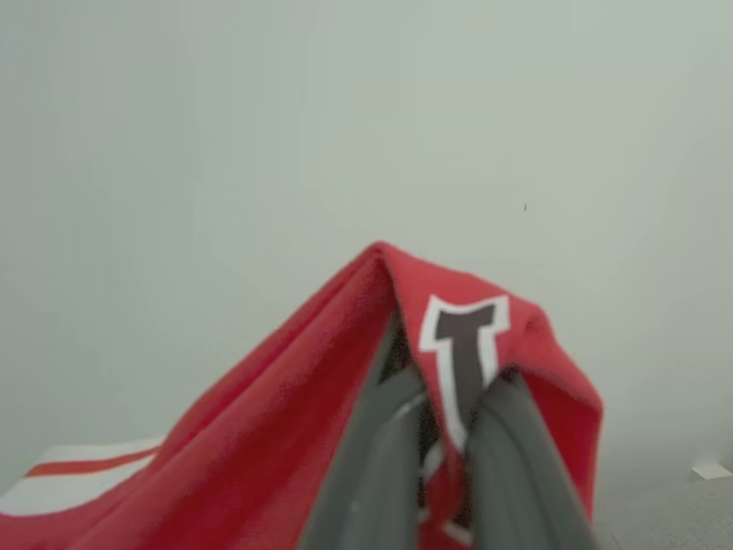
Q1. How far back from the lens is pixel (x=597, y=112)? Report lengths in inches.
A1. It's 25.7 inches away.

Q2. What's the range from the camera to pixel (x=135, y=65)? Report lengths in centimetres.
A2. About 47.3 centimetres from the camera.

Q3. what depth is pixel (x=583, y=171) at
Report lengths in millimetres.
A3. Approximately 676 millimetres.

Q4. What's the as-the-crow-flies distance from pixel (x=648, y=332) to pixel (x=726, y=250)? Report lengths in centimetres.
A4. Best guess: 18.4 centimetres.

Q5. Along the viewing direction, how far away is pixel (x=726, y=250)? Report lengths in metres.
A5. 0.825 metres, roughly.

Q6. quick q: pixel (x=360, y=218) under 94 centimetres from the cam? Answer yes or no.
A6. Yes.

